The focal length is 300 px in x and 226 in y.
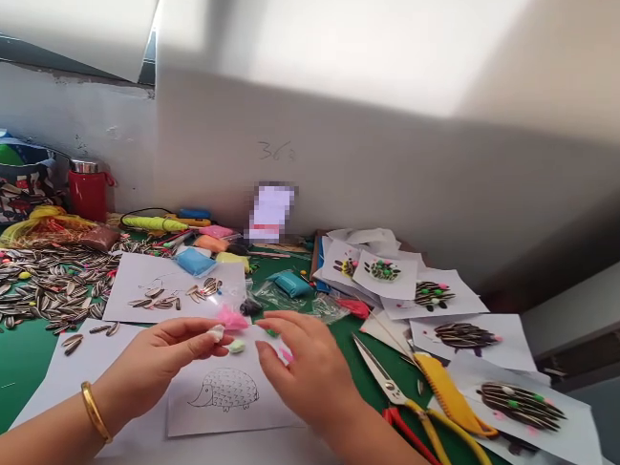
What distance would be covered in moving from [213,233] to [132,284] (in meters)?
0.21

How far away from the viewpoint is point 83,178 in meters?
0.47

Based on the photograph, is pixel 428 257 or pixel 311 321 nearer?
pixel 311 321

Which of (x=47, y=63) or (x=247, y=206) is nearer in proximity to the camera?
(x=47, y=63)

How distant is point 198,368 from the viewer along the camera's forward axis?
0.35 metres

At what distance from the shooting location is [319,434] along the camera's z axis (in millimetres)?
283

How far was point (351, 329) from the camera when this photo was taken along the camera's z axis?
0.51 metres

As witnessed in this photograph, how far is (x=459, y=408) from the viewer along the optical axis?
43.1cm

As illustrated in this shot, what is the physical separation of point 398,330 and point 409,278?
0.404 ft

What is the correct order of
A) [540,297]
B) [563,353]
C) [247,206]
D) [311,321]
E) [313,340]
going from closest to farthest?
[313,340]
[311,321]
[247,206]
[563,353]
[540,297]

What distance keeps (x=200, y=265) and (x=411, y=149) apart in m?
0.46

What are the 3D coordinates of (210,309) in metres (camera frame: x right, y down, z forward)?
(-0.154, 0.160, 0.448)

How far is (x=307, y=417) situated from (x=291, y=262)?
0.37 m

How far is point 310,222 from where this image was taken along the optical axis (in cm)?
69.7

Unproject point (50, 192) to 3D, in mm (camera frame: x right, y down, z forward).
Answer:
(-482, -102, 474)

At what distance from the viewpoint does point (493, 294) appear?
92.9 centimetres

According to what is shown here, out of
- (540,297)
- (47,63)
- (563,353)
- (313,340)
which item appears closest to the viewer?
(313,340)

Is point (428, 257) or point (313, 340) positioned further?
point (428, 257)

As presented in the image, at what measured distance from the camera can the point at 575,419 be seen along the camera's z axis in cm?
44.6

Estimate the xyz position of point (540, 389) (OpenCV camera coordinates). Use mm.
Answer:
(288, 273, 478)

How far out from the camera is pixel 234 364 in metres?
0.38

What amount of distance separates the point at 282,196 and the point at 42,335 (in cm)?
50.5

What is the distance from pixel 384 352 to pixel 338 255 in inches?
9.56
